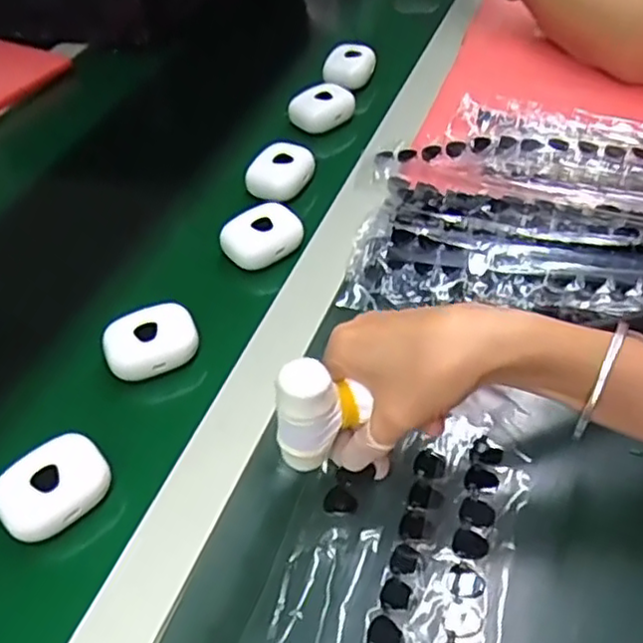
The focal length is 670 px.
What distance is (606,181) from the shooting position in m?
0.49

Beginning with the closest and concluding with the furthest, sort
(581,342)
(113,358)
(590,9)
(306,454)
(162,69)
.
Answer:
1. (581,342)
2. (306,454)
3. (113,358)
4. (590,9)
5. (162,69)

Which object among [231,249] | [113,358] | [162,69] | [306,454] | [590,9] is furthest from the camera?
[162,69]

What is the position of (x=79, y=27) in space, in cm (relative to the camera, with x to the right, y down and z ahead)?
(-27.8, -33.7, 77.3)

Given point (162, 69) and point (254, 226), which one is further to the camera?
point (162, 69)

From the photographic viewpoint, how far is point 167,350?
0.43 meters

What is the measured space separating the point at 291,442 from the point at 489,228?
19.7 cm

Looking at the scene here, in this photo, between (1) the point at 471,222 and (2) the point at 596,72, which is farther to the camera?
(2) the point at 596,72

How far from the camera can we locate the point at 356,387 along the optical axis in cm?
32.5

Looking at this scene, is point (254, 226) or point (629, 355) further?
point (254, 226)

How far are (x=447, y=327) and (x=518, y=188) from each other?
10.19 inches

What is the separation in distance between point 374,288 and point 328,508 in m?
0.15

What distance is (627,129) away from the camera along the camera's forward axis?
1.771 feet

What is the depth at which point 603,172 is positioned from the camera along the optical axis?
495 millimetres

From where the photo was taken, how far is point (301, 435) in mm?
327

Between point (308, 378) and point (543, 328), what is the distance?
0.348 feet

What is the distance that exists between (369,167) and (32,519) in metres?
0.36

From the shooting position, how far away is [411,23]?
0.85m

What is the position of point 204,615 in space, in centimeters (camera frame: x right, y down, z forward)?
(-5.8, 14.5, 33.3)

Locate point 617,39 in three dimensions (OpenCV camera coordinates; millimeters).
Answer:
(274, -262, 625)

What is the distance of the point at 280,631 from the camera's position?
315 millimetres

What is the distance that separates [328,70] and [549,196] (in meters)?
0.27

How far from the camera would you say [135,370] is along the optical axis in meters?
0.43
